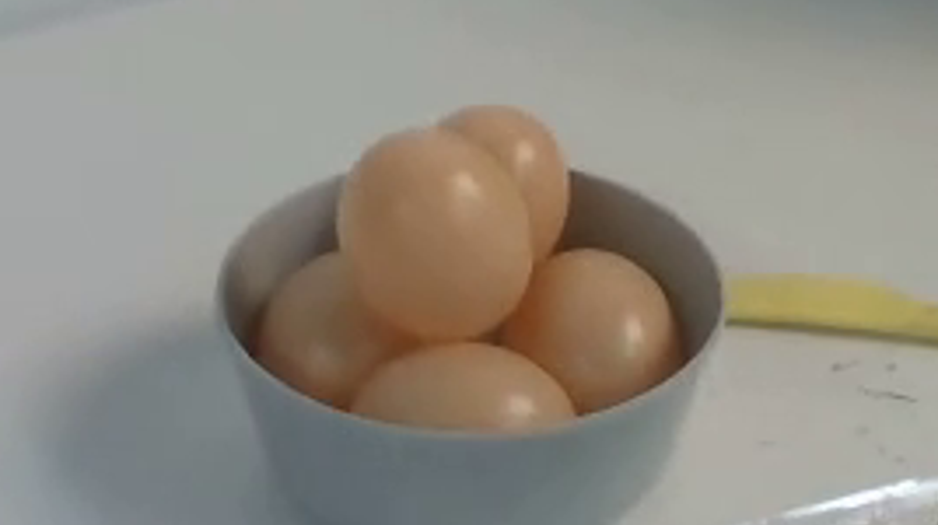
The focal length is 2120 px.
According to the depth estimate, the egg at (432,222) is 487 millimeters from the camera.
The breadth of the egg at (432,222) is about 44 millimeters.
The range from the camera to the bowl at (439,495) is 465 millimeters.
